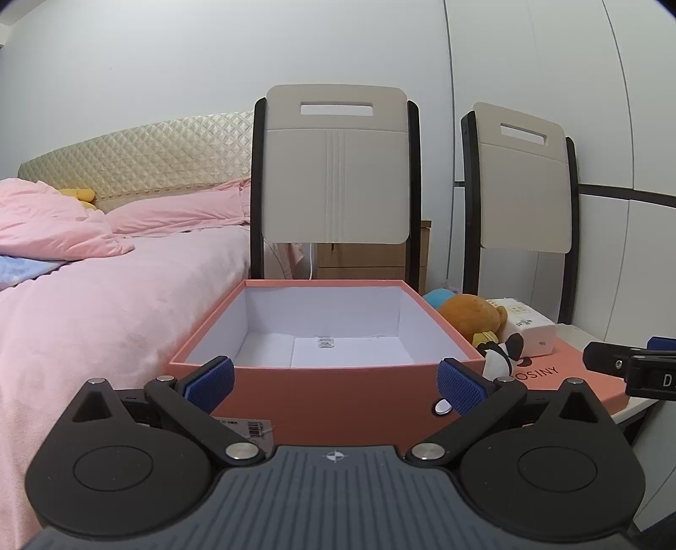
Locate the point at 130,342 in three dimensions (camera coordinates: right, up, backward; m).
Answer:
(-0.189, -0.055, -0.245)

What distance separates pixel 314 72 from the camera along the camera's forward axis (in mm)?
1278

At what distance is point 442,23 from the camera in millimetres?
1209

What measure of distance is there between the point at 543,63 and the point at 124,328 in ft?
3.911

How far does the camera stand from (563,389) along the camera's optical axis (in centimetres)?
7.7

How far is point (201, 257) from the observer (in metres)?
0.517

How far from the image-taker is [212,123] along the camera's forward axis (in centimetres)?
122.2

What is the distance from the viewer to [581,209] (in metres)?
0.623

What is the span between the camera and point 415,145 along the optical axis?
58.8 centimetres

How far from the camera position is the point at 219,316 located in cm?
41.9

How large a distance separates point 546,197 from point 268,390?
723 mm

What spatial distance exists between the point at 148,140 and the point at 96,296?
4.210 feet

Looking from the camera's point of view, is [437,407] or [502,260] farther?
[502,260]

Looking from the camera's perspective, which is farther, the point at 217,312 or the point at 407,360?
the point at 407,360

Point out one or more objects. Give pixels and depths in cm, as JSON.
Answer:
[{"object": "panda plush", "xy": [503, 353], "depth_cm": 35.3}, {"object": "brown bear plush", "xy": [469, 315], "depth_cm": 44.8}, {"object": "white tissue pack", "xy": [527, 326], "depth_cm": 42.7}, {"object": "flat salmon lid", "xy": [565, 361], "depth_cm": 41.4}, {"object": "open salmon box", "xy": [325, 380], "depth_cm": 27.1}]

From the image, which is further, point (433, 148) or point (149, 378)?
point (433, 148)

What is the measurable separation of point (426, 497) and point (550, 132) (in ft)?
2.821

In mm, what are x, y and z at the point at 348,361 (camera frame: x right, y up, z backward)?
(22, -131, -521)
